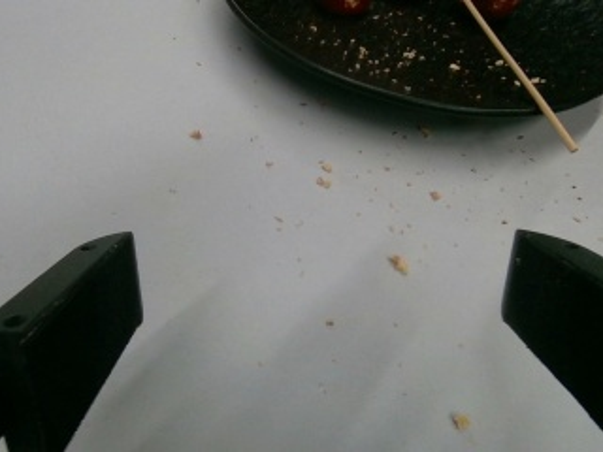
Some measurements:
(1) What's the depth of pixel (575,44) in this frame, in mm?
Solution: 210 mm.
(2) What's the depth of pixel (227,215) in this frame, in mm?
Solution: 143 mm.
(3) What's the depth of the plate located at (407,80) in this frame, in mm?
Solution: 175 mm.
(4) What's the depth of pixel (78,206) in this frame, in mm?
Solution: 137 mm.
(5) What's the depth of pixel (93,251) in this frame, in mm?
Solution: 79 mm.
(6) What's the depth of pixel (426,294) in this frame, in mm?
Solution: 136 mm.
